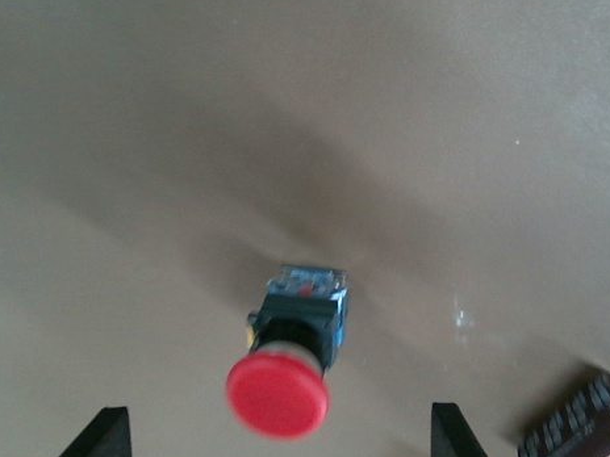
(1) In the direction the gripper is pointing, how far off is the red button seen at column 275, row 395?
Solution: About 2 centimeters, forward only.
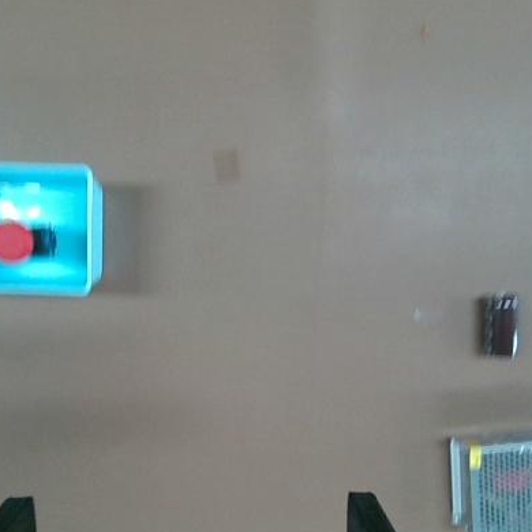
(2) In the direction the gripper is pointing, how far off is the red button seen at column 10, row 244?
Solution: About 29 centimeters, forward only.
